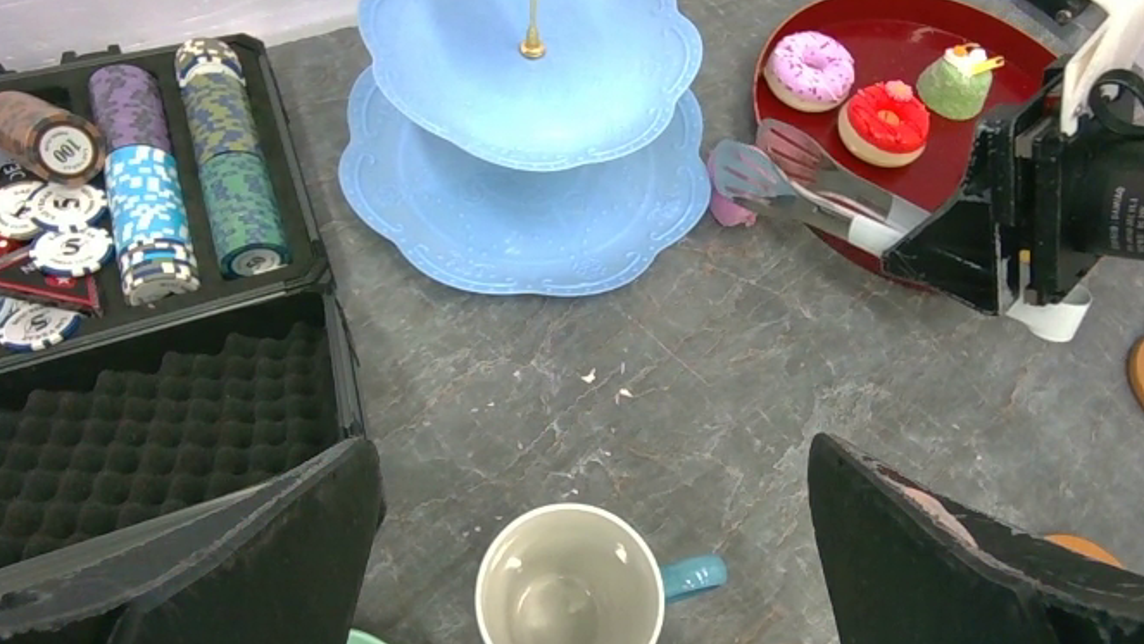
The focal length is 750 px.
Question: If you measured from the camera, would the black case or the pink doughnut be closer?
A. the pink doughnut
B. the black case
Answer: B

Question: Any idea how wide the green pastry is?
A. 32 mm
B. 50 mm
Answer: B

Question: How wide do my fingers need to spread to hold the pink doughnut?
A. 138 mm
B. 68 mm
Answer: B

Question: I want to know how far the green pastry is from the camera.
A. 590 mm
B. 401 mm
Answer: A

